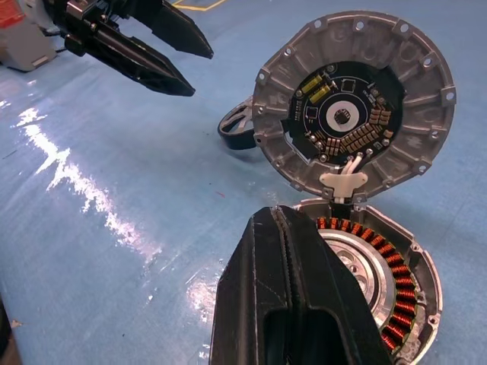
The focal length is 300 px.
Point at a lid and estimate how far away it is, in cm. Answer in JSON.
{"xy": [354, 100], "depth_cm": 13.6}
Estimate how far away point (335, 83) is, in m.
0.14
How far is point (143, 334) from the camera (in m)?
0.17
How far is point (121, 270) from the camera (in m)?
0.20
